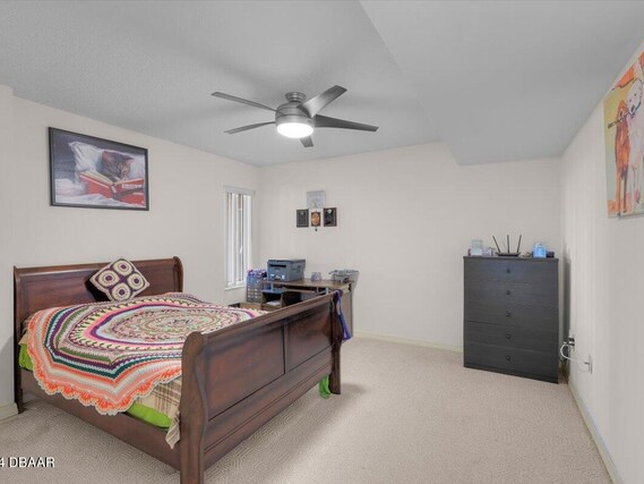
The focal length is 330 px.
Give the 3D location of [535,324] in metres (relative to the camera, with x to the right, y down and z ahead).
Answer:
(2.05, 0.79, 3.19)

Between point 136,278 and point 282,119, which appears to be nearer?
point 282,119

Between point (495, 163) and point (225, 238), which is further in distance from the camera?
point (225, 238)

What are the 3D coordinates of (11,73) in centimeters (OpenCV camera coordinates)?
(-221, -120, 240)

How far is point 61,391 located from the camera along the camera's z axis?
7.26 ft

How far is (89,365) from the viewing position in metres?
2.08

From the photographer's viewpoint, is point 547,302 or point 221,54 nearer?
point 221,54

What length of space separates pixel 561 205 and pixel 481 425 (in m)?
2.44

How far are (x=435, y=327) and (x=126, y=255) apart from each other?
3644 millimetres

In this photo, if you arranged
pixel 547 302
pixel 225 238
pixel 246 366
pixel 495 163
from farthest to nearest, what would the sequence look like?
1. pixel 225 238
2. pixel 495 163
3. pixel 547 302
4. pixel 246 366

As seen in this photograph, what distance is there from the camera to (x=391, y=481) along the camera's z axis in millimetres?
1878

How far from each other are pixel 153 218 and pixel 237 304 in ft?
5.82

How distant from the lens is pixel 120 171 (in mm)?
3512

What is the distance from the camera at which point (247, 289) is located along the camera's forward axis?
201 inches

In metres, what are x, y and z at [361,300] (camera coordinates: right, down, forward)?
(0.55, 0.82, 4.64)

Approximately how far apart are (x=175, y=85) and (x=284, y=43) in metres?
1.07

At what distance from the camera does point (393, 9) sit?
1.33m

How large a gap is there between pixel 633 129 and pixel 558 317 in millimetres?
2122

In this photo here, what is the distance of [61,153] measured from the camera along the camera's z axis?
9.98 feet

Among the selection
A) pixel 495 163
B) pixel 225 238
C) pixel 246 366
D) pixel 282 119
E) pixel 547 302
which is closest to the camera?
pixel 246 366

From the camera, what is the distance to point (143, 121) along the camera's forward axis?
3.37 metres

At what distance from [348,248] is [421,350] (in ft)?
5.38

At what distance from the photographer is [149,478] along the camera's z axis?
192 cm
